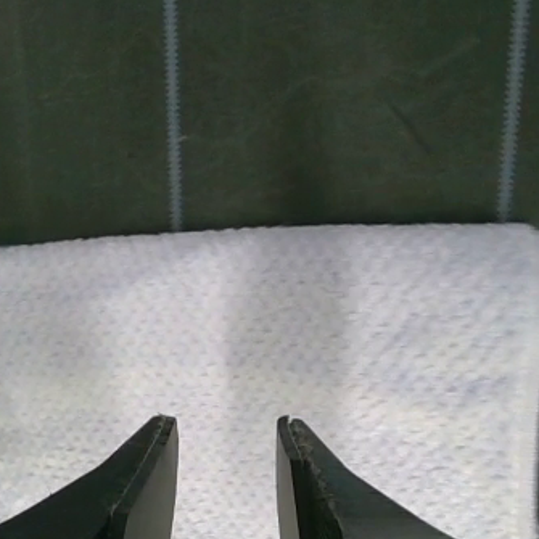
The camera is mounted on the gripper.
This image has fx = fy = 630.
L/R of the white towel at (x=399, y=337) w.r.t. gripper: right
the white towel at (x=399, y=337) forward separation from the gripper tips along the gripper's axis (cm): 4
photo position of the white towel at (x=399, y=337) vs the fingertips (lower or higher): higher
